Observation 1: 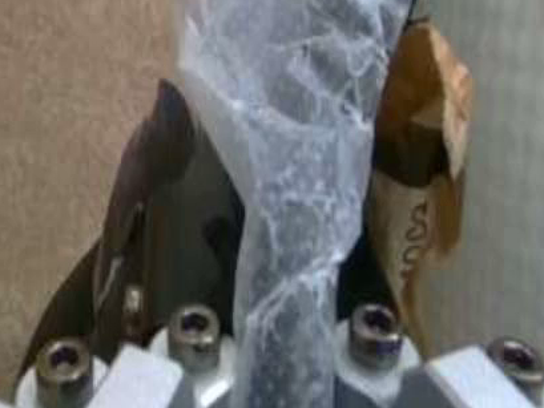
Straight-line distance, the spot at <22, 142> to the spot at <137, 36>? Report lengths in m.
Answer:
0.145 m
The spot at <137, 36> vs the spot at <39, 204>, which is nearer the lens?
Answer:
the spot at <39, 204>
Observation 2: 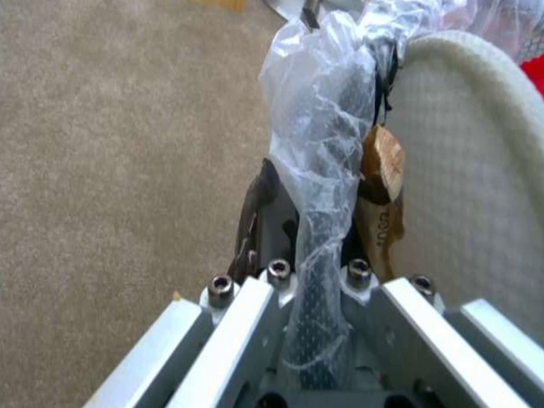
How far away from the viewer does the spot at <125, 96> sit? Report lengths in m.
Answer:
0.576 m
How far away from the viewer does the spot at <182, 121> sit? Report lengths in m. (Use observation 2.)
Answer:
0.591 m
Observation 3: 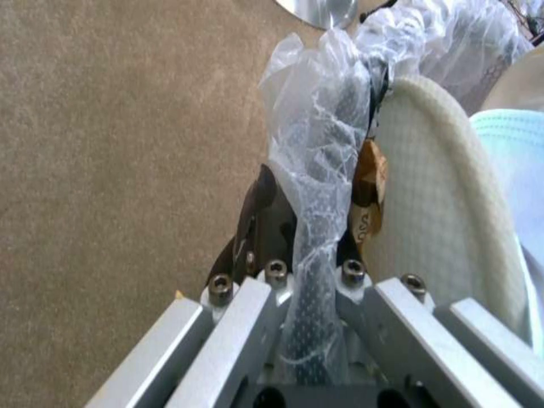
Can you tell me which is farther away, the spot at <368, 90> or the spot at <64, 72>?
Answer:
the spot at <64, 72>
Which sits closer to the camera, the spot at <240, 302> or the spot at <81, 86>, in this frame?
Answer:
the spot at <240, 302>
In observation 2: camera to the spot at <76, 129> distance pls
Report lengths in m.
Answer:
0.500 m
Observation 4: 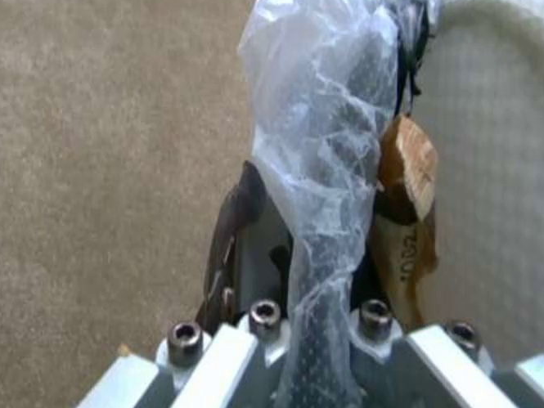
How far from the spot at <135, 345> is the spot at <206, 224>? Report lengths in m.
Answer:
0.152 m
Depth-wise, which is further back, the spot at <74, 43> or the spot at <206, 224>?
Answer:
the spot at <74, 43>
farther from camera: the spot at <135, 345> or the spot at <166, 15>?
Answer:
the spot at <166, 15>
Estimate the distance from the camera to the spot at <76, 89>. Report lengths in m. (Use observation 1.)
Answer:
0.524 m
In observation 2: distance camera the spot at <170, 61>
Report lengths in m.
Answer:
0.677 m
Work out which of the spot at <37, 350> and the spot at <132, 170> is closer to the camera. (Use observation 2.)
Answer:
the spot at <37, 350>
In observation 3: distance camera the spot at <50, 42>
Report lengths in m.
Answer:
0.431 m
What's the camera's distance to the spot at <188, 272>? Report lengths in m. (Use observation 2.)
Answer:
0.434 m
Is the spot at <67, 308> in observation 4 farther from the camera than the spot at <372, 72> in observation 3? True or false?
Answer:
true
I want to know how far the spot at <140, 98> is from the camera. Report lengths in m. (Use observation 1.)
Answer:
0.557 m
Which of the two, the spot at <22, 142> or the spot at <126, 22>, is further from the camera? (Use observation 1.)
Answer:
the spot at <126, 22>
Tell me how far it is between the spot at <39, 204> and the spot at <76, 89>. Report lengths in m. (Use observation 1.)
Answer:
0.089 m
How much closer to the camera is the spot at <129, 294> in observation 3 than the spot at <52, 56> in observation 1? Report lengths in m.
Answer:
0.141 m
